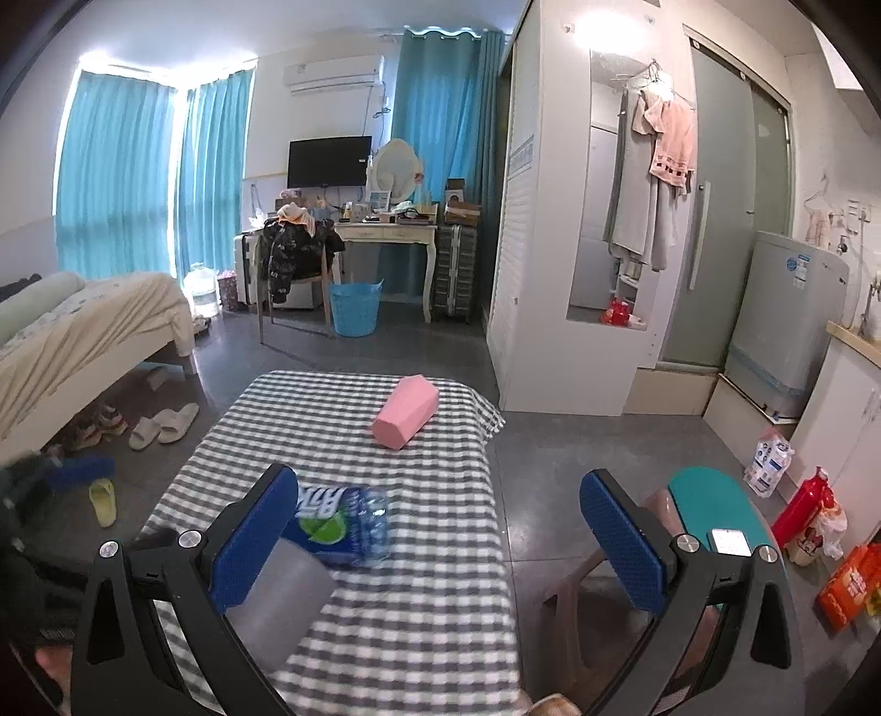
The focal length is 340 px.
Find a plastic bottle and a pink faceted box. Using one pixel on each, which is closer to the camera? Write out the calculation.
Plastic bottle: pixel (200, 284), depth ≈ 221.7 cm
Pink faceted box: pixel (411, 403), depth ≈ 43.9 cm
Depths: 43.9 < 221.7
Answer: pink faceted box
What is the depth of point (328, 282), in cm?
200.8
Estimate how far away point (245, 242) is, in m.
2.248
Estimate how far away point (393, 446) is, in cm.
42.7
